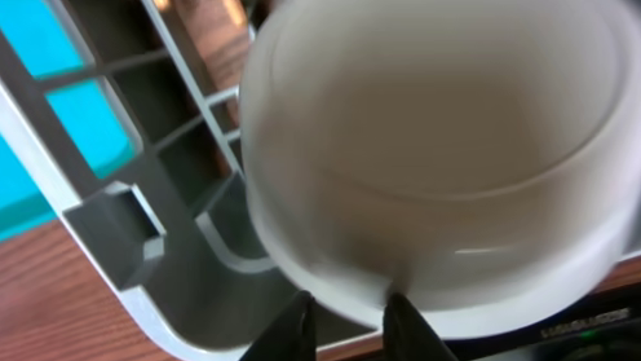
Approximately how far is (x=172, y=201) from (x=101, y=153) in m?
0.10

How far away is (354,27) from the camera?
0.11 m

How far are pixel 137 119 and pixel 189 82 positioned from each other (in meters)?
0.04

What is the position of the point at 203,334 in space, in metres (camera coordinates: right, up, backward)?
(-0.038, -0.051, -0.143)

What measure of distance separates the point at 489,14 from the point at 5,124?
128mm

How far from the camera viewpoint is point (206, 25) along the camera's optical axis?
0.20 m

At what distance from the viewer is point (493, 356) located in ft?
0.73

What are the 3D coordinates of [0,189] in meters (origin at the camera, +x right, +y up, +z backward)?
(-0.178, -0.005, -0.244)

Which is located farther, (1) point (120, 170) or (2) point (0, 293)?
(2) point (0, 293)

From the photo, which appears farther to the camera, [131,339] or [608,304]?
[131,339]

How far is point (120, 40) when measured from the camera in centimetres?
17.3

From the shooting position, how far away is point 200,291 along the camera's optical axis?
0.501ft

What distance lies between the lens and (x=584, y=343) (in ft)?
0.66

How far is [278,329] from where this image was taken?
0.248 feet

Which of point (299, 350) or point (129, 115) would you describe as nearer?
point (299, 350)

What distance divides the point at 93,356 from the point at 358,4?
0.966ft

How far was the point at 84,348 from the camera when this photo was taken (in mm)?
291
